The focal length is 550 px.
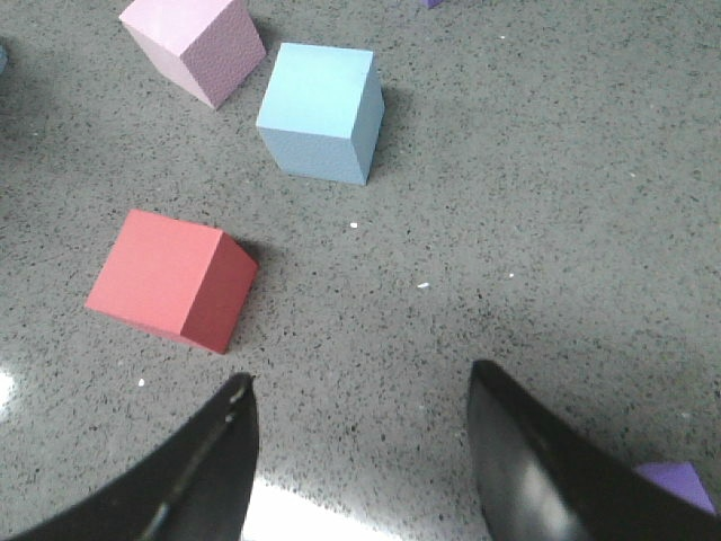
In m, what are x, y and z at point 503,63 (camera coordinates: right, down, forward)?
(0.101, -0.135, 0.388)

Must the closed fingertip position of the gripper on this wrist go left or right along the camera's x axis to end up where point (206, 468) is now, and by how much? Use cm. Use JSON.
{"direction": "left", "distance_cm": 2.5}

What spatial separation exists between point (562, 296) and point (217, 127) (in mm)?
264

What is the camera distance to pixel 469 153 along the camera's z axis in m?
0.368

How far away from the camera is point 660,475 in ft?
0.772

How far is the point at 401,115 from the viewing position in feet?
1.266

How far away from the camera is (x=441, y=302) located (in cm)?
33.6

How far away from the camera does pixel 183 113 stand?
416mm

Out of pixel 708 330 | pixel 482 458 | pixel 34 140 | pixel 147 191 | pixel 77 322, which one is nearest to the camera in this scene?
pixel 482 458

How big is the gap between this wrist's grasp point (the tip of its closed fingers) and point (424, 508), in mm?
213

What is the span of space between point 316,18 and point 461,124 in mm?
146

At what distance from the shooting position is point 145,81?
0.432 metres

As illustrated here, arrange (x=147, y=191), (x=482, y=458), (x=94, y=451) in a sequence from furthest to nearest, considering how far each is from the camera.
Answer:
(x=147, y=191), (x=94, y=451), (x=482, y=458)

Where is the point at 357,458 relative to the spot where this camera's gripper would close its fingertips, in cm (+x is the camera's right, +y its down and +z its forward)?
(-0.3, 8.1, 19.7)

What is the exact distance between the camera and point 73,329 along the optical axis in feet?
1.212

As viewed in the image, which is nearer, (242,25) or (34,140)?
(242,25)

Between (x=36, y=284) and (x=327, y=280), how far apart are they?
0.671 ft

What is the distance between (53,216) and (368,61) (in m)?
0.252

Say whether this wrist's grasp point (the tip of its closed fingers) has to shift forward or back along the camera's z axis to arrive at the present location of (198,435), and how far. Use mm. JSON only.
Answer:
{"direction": "back", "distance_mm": 28}

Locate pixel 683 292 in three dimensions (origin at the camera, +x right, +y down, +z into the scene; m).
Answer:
(0.185, 0.020, 0.317)

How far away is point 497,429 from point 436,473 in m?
0.228

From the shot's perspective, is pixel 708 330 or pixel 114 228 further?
pixel 114 228

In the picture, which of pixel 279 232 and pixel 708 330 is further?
pixel 279 232

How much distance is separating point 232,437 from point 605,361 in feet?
0.886

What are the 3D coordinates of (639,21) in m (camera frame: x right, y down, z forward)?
(0.193, -0.161, 0.382)

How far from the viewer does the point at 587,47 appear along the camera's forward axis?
0.382 metres

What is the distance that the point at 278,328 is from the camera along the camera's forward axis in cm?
34.7
